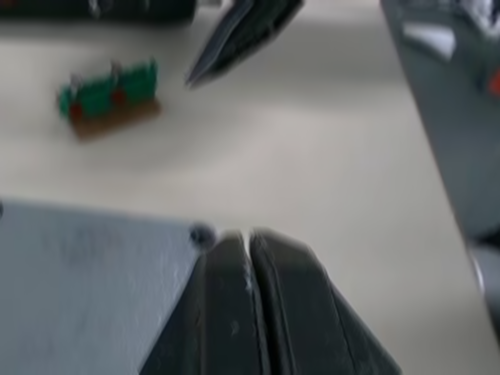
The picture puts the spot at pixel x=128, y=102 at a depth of 25.5 cm.
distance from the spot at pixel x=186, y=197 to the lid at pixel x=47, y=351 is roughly 11.5 cm
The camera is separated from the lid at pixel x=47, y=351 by 12.8 cm.
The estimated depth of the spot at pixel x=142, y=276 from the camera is 14.7 cm.
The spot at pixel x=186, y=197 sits 23.5 cm from the camera.
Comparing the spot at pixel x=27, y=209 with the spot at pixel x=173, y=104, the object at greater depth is the spot at pixel x=173, y=104.
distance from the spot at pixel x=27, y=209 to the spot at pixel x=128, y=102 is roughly 11.4 cm
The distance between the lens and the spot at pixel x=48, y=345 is 12.9 cm.
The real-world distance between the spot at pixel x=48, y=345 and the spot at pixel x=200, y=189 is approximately 11.9 cm.
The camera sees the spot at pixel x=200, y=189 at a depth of 23.9 cm.
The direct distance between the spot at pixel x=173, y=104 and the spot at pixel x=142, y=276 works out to 13.6 cm.
